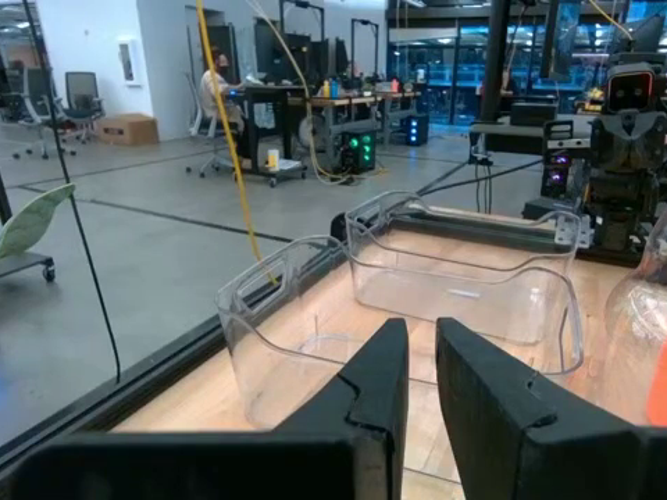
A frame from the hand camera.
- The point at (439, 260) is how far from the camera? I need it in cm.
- Close to 65.6 cm.
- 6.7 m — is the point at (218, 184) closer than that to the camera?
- Yep
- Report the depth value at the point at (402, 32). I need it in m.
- 5.235 m.
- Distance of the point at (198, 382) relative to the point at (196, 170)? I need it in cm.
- Around 496.5 cm, point to point.
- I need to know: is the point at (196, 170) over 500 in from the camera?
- Nope
